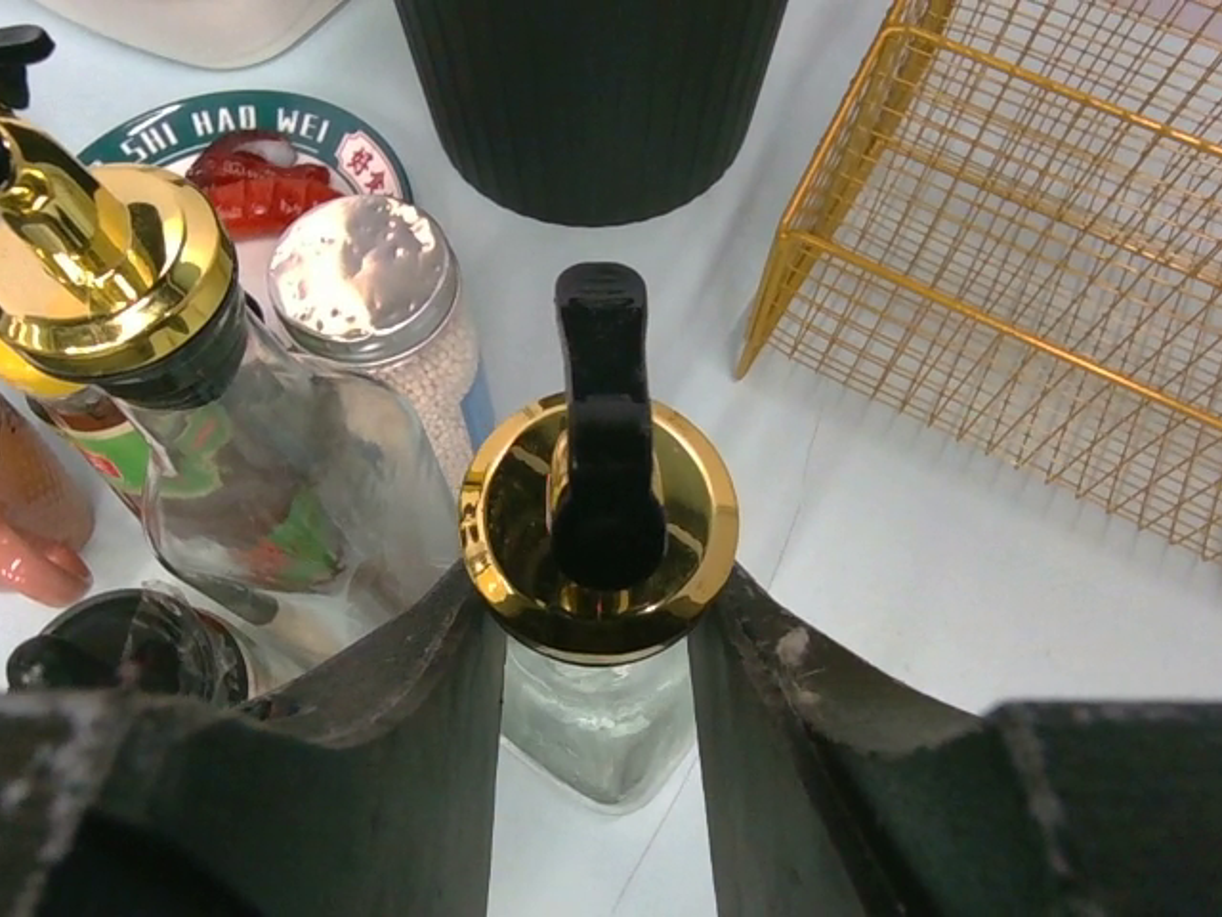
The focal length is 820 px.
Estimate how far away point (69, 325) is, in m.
0.112
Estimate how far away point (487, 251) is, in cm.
43.8
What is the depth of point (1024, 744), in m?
0.037
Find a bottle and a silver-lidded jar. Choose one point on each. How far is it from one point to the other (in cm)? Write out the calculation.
Bottle: pixel (598, 495), depth: about 9.6 cm
Silver-lidded jar: pixel (361, 266), depth: about 25.2 cm
Gap in the image plane: about 9.8 cm
Depth gap = 25.2 - 9.6 = 15.6 cm
Distance = sqrt(gap in the image plane^2 + depth gap^2) = sqrt(9.8^2 + 15.6^2) = 18.4 cm
